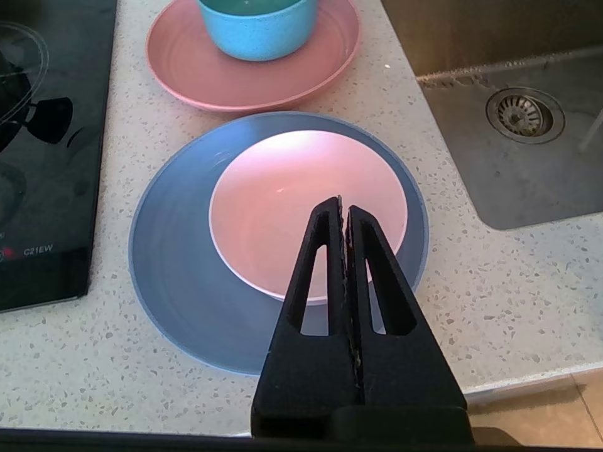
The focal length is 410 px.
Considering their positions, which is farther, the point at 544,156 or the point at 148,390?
the point at 544,156

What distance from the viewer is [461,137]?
0.616 m

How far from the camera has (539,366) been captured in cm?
24.4

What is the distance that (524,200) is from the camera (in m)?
0.552

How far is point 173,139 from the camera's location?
0.344m

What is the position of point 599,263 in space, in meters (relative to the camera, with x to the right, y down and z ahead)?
(0.205, 0.026, 0.276)

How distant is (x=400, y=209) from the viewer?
240 millimetres

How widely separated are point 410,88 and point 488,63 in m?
0.386

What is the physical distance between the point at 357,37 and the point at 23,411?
375mm

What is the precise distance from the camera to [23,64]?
15.45 inches

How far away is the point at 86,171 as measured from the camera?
0.327 meters

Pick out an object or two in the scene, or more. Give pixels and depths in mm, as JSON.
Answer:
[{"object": "grey-blue plate", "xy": [173, 277], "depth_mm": 268}, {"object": "pale pink bowl", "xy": [299, 207], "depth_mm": 290}]

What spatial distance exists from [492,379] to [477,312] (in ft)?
0.135

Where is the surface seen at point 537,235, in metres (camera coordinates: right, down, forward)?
(0.169, 0.007, 0.289)

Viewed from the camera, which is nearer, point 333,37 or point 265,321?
point 265,321

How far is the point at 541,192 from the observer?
557 millimetres

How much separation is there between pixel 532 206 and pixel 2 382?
23.46 inches

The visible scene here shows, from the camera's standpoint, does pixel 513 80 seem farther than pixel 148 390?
Yes
